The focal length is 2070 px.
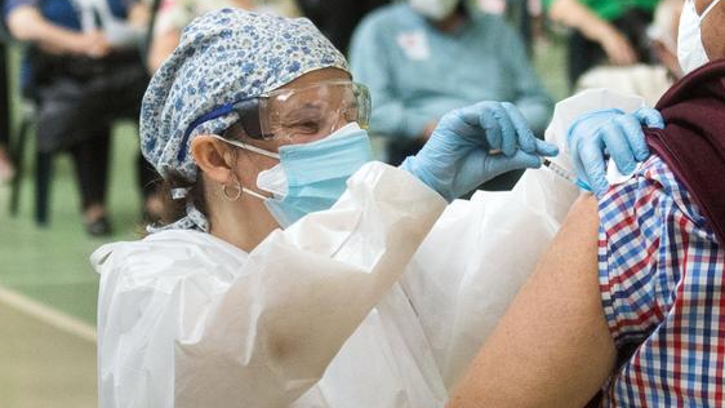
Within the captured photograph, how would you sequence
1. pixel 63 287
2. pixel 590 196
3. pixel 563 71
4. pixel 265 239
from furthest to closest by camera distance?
1. pixel 563 71
2. pixel 63 287
3. pixel 265 239
4. pixel 590 196

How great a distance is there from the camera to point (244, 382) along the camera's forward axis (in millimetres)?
1819

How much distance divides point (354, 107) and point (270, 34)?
12cm

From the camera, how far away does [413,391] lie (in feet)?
6.66

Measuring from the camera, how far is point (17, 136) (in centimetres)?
1025

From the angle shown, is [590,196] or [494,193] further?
[494,193]

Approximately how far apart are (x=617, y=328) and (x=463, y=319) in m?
0.50

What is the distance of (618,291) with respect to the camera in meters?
1.60

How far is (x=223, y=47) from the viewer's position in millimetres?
2147

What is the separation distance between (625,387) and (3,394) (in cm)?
452

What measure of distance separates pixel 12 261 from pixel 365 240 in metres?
6.22

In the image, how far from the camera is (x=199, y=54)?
2172mm

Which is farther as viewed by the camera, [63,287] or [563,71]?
[563,71]

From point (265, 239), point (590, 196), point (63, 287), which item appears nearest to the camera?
point (590, 196)

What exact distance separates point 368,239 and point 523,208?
283mm

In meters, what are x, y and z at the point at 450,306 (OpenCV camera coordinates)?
(0.09, 0.11, 2.13)

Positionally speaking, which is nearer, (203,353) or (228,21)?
(203,353)

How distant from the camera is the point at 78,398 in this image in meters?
5.92

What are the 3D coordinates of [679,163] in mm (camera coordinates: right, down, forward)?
(241, -31, 1585)

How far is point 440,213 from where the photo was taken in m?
1.88

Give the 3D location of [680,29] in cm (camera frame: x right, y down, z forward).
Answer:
(30, -16, 195)

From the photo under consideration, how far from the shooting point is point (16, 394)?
596 cm

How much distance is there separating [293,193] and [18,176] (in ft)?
22.7
